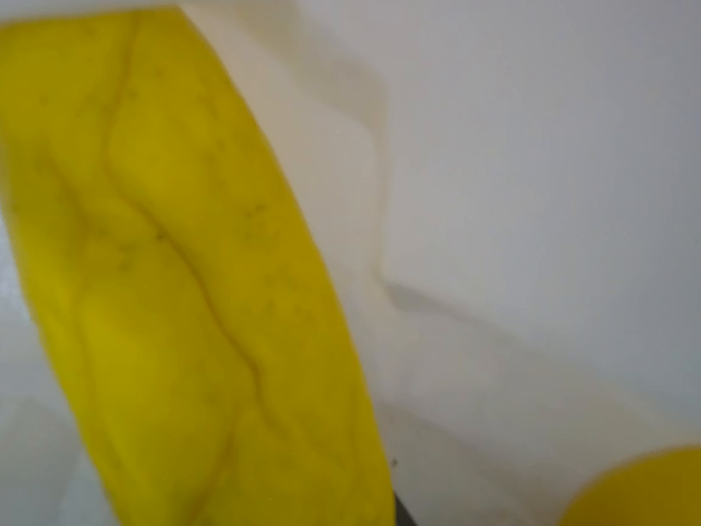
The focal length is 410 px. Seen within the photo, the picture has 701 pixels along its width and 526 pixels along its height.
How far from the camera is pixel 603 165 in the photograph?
0.195 metres

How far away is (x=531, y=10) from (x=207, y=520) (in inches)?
8.60

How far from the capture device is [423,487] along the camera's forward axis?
11.6 cm

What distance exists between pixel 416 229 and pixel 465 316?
0.116ft

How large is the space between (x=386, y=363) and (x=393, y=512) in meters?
0.051

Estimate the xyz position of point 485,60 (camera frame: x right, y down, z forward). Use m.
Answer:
(0.056, -0.082, 0.192)

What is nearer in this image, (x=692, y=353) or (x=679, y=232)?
(x=692, y=353)

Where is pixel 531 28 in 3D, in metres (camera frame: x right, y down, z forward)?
(0.076, -0.095, 0.197)

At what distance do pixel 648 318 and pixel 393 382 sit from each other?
0.316ft

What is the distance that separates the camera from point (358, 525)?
0.242 feet

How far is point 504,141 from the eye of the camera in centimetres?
18.7

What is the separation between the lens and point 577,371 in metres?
0.142

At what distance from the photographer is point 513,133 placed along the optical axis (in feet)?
0.620

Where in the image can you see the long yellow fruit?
[181, 296]

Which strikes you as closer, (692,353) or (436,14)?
(692,353)

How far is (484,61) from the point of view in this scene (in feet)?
0.628

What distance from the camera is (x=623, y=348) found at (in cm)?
15.1
